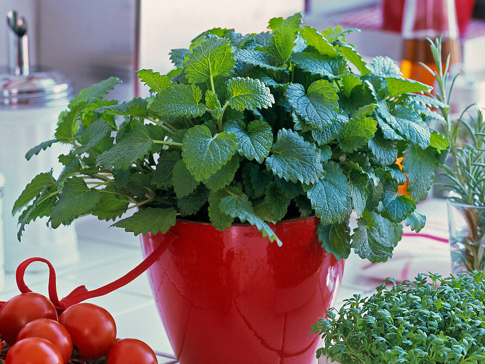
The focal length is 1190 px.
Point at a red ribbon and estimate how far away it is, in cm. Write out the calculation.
Location: (82, 289)
Edges: (2, 302), (175, 238)
Apparent size = sqrt((175 - 2)^2 + (302 - 238)^2) = 184 px
True size: about 13.1 cm
Distance from the camera = focal length * true size / apparent size = 1190 * 13.1 / 184 = 84.7 cm
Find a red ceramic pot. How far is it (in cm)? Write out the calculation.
Location: (243, 298)
Edges: (153, 294), (331, 300)
Apparent size = sqrt((331 - 153)^2 + (300 - 294)^2) = 178 px
True size: about 12.8 cm
Distance from the camera = focal length * true size / apparent size = 1190 * 12.8 / 178 = 85.6 cm
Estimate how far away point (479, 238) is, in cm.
97.4
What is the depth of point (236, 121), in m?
0.807
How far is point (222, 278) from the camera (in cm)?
84.5
